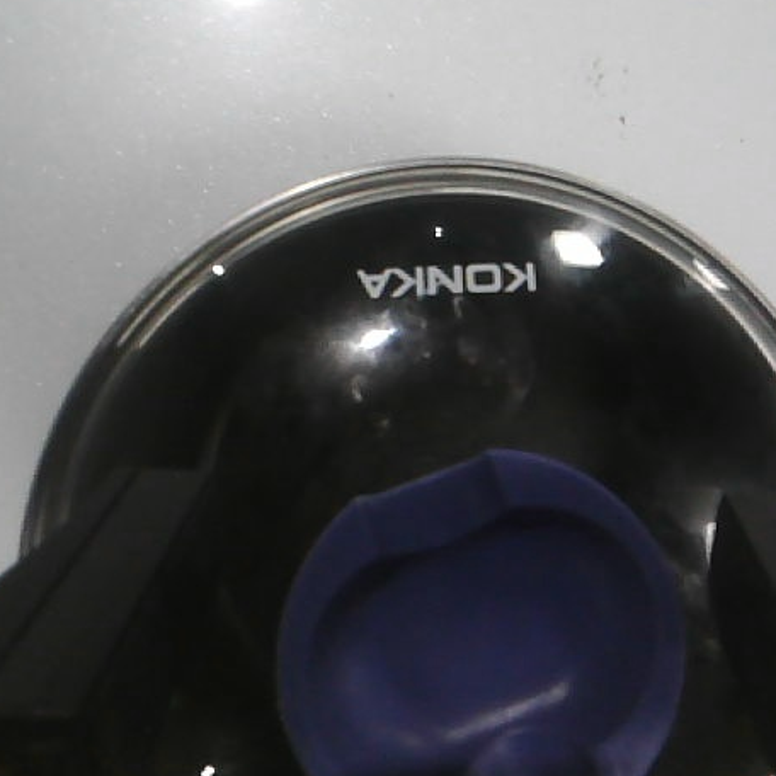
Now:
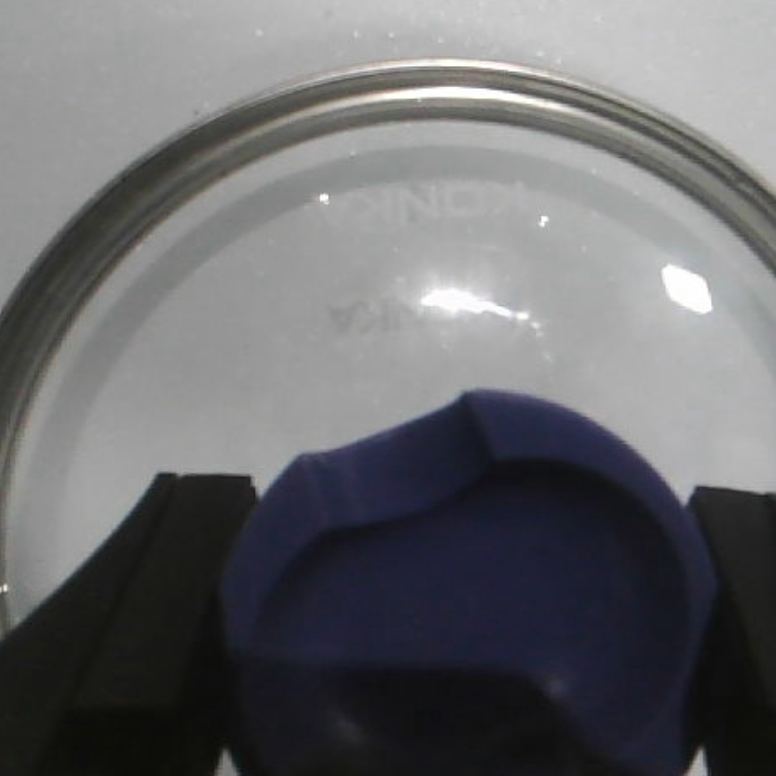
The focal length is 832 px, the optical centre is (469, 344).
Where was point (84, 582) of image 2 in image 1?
on the gripper
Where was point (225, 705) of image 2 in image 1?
on the gripper
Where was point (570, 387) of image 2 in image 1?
out of view
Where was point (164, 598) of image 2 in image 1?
on the gripper
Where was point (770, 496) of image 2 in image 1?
on the gripper
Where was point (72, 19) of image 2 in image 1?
out of view
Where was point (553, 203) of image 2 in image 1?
out of view
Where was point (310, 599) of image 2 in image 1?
on the gripper
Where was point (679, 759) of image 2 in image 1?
on the gripper
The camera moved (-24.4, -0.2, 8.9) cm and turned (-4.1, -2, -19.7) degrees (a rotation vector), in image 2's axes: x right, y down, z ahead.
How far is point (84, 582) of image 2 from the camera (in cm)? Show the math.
Same point in image 1: it moves with the camera, so can't triangulate
Depth by eye ~ 8.4 cm
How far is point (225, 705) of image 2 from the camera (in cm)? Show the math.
Same point in image 1: it moves with the camera, so can't triangulate
Depth by eye ~ 8.5 cm
